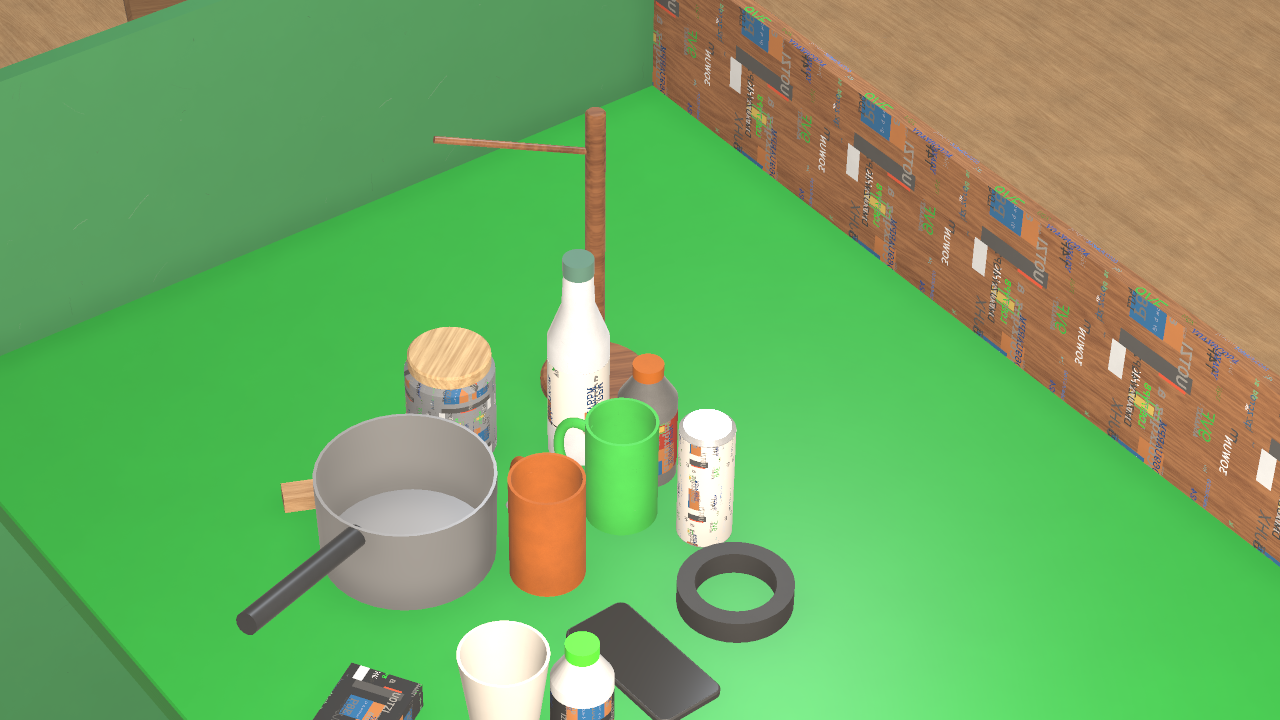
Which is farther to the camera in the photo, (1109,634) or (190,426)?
(190,426)

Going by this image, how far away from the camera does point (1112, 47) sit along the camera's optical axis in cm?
488.6

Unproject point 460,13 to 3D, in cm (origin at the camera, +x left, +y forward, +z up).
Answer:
(19.0, 319.2, 36.6)

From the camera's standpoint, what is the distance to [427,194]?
10.732ft

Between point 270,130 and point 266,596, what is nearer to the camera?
point 266,596

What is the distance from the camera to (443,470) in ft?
9.438

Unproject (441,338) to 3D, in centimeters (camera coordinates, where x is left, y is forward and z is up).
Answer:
(19.0, 289.4, 2.1)

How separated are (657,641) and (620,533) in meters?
0.153

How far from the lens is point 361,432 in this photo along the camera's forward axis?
2.837 metres

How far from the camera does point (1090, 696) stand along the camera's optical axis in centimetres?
270.3

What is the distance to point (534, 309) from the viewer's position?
3120mm

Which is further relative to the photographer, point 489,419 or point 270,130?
point 270,130

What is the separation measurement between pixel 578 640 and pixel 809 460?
17.82 inches

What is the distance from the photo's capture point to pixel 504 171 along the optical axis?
3.305 metres

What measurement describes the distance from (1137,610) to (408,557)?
67.3 centimetres

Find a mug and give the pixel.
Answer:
(547, 523)

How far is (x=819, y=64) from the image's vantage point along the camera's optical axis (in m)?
3.144

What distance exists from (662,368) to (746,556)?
195 millimetres
